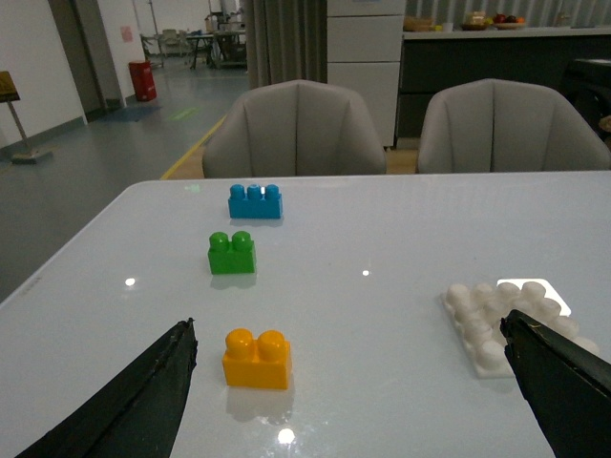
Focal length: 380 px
Estimate depth: pixel (301,334). (in centimeters)
Approximately 45.2 centimeters.
Pixel (261,297) nearer to the lens than pixel (51,410)? (yes/no)
No.
Who's farther from the camera here, pixel (565,357) or pixel (23,417)?
Pixel (23,417).
Guess how far pixel (561,253) is from the lens. (in centimeters)
Approximately 58.8 centimeters.
How much is the distance from pixel (565,357) to pixel (51,410)? (in centimeters)
Approximately 45.2 centimeters.
From the camera, how far is pixel (225,441)? (in centimeters)
Approximately 34.0 centimeters.
